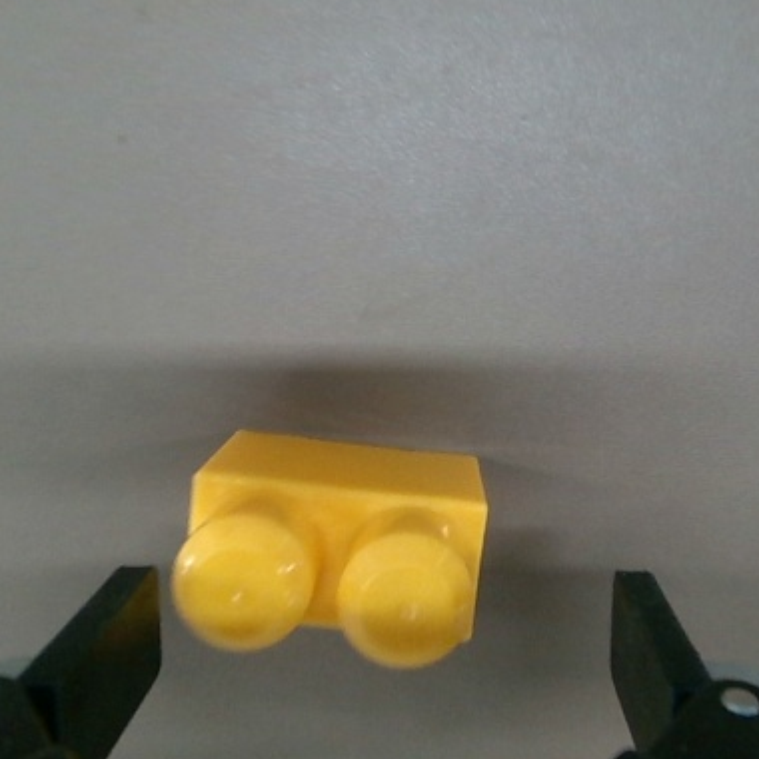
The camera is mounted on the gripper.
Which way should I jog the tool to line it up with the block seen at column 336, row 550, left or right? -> left
